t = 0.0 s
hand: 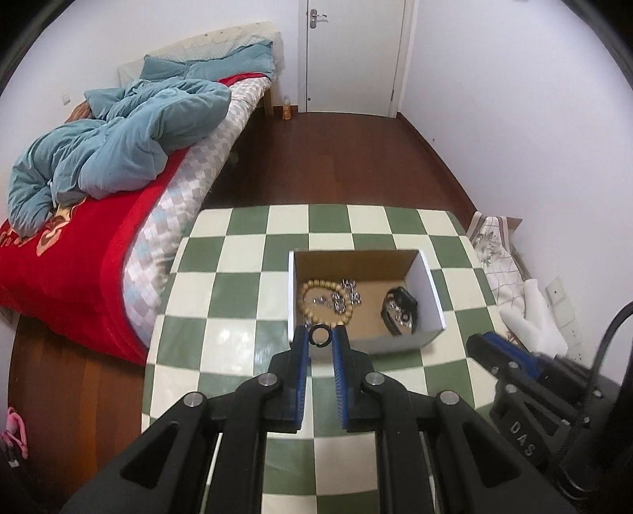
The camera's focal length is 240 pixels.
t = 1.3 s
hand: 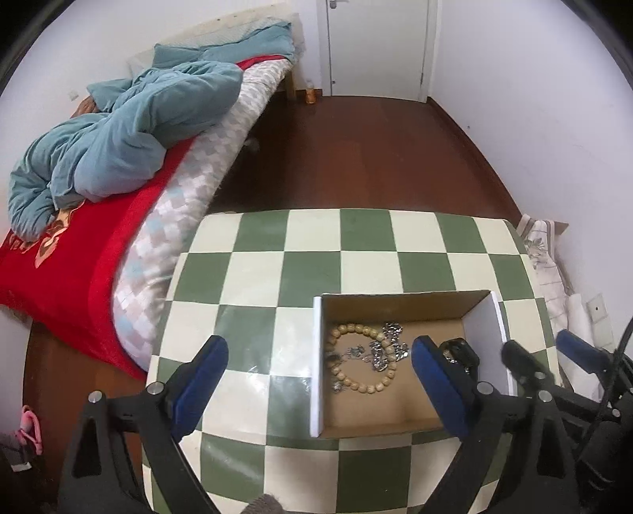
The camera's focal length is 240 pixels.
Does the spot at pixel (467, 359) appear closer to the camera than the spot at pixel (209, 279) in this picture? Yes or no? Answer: Yes
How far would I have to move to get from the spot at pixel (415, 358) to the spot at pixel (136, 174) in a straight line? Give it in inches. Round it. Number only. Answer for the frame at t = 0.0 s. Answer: 26
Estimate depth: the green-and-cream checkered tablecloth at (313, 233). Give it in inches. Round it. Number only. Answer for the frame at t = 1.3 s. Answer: 13
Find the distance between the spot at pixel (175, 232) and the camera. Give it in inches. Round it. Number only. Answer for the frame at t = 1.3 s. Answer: 15
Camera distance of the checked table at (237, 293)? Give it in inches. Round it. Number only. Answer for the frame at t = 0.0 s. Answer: 14
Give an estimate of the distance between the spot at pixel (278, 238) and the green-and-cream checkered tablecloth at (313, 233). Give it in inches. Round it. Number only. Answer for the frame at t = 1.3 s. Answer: 2
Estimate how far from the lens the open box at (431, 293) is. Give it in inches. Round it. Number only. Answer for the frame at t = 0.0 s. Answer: 11
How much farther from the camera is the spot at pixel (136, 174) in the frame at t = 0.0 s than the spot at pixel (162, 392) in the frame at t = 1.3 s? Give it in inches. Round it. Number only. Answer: 13
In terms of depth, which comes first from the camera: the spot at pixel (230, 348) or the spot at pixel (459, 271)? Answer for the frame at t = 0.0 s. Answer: spot at pixel (230, 348)
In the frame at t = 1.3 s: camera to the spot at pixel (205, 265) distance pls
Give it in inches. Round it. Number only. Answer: 13
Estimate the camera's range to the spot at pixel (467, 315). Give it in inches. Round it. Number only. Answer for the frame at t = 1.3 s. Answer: 10
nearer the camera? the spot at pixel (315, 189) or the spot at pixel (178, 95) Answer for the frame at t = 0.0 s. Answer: spot at pixel (178, 95)
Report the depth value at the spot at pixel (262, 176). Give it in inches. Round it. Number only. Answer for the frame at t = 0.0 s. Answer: 52
